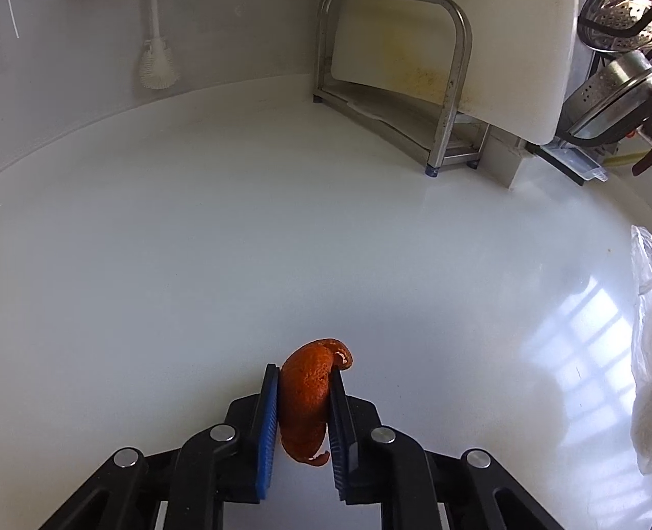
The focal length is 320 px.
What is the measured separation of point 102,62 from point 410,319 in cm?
38.1

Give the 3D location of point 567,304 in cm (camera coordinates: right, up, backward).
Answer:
(18.7, -2.5, -18.9)

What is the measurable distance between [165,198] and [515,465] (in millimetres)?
292

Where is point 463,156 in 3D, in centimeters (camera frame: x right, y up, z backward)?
(13.7, 11.0, -28.0)

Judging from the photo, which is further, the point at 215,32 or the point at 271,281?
the point at 215,32

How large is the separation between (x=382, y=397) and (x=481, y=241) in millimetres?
149

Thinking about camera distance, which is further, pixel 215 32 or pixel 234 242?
pixel 215 32

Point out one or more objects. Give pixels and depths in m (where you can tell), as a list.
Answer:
- orange peel [308, 393]: 0.100 m
- bottle brush [156, 60]: 0.250 m
- white cutting board [520, 46]
- white counter [149, 311]: 0.153 m

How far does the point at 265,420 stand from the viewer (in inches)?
3.23

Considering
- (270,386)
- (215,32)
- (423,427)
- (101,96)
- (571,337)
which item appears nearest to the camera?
(270,386)

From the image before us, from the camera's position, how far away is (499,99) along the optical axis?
190 mm

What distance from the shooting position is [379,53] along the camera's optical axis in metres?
0.270

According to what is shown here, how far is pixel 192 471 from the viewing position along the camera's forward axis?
5.7cm

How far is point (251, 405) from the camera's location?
91 mm

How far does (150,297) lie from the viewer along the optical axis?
0.159 metres

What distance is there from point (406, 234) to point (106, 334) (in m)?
0.201

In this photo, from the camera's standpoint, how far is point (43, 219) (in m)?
0.202

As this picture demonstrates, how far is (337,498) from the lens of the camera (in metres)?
0.102
